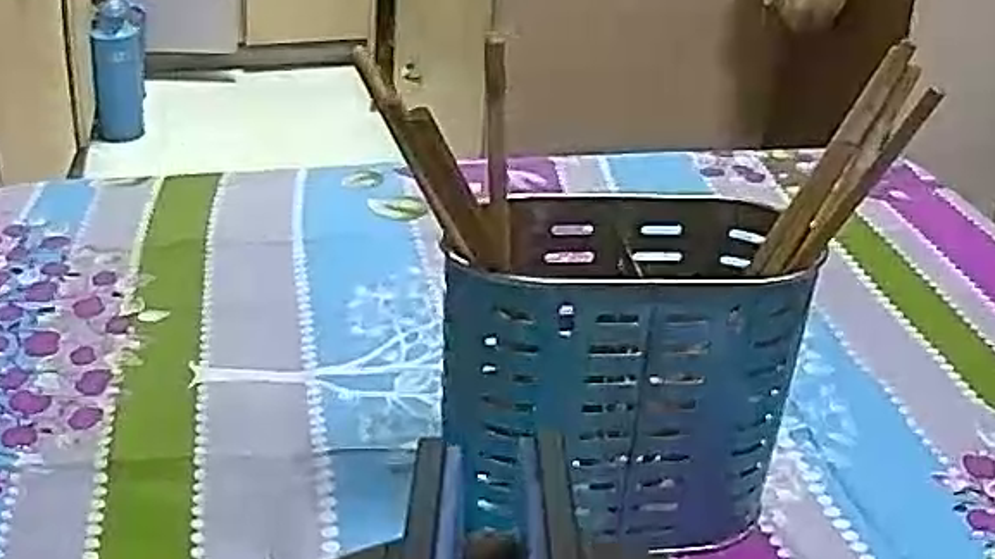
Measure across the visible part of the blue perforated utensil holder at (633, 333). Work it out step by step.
Real span ~ 14.1 cm
Edges: (445, 368), (792, 374)
Span in pixels = sqrt((792 - 445)**2 + (374 - 368)**2) = 347 px
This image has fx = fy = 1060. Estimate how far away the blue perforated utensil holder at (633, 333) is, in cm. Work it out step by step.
Distance = focal length * real span / span in pixels = 1060 * 14.1 / 347 = 43.1 cm
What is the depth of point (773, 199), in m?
0.790
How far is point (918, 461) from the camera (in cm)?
50.5
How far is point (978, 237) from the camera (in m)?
0.746
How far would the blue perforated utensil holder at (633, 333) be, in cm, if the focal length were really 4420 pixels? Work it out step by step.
Distance = focal length * real span / span in pixels = 4420 * 14.1 / 347 = 179.6 cm
